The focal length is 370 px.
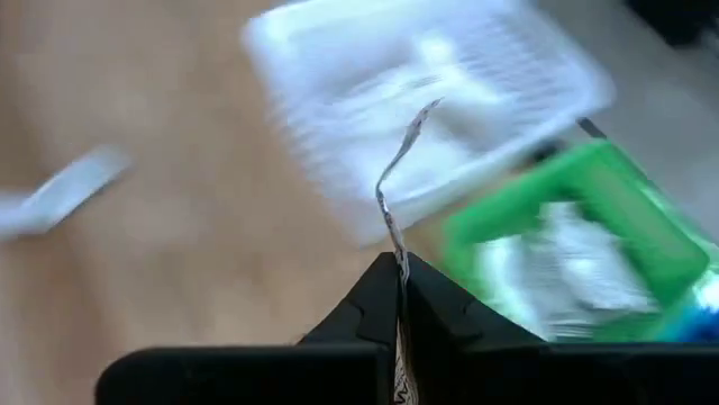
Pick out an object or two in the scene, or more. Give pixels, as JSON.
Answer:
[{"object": "thin clear sachet", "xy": [412, 134]}]

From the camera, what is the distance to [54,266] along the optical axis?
203 millimetres

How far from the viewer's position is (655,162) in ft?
4.481

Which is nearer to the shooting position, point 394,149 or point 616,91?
point 394,149

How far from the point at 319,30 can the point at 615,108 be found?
5.335ft

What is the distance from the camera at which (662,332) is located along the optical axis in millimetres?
202

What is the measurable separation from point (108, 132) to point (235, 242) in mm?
120

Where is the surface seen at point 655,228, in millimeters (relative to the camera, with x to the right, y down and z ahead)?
(196, 18, 246)

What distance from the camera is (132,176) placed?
0.773ft

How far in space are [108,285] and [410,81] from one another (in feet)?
0.723

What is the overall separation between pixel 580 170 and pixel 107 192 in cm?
32.1

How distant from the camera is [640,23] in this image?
178.6 cm

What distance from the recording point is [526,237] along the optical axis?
0.251 m

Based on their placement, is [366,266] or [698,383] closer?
[698,383]

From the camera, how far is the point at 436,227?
0.849ft

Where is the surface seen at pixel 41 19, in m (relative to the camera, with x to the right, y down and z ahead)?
(-0.252, -0.141, 0.279)

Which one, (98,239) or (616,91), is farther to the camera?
(616,91)

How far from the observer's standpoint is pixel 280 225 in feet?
0.784
